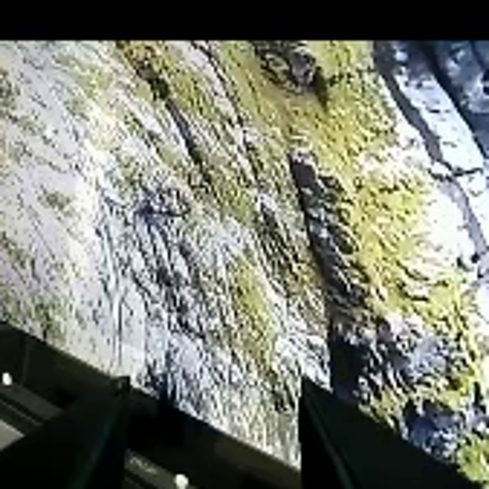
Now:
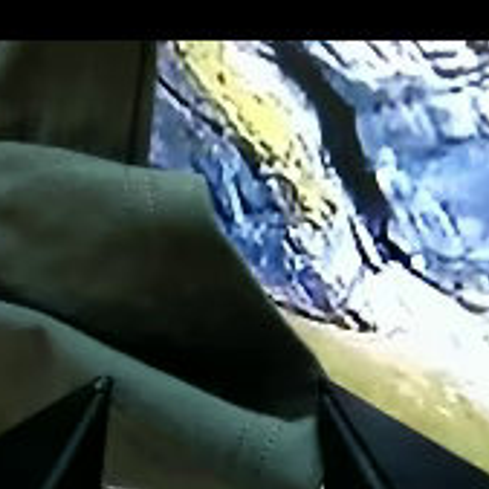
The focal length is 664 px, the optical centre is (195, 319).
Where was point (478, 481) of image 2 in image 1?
on the gripper
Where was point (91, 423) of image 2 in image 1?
on the gripper
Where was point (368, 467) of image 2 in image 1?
on the gripper
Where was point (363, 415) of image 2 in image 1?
on the gripper
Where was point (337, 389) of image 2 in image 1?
on the gripper
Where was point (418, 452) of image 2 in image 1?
on the gripper
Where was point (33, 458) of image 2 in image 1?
on the gripper
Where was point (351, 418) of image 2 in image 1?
on the gripper
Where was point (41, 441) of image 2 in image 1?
on the gripper
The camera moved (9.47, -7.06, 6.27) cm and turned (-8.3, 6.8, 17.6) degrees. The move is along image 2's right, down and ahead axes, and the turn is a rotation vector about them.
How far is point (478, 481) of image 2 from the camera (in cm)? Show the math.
Match in image 1: it moves with the camera, so can't triangulate
Depth ≈ 11.1 cm
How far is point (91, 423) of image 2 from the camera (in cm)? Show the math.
Match in image 1: it moves with the camera, so can't triangulate
Depth ≈ 14.4 cm
